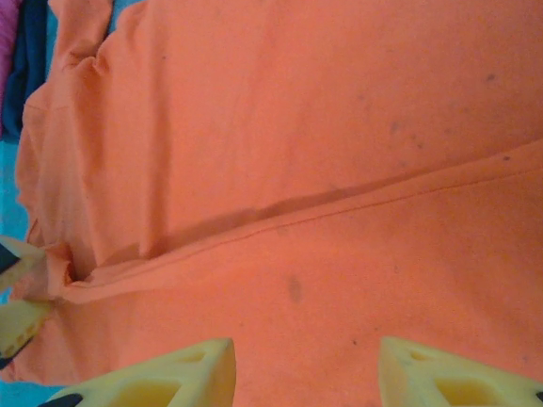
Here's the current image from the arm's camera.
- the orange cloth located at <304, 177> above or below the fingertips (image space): above
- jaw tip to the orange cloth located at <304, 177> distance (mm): 103
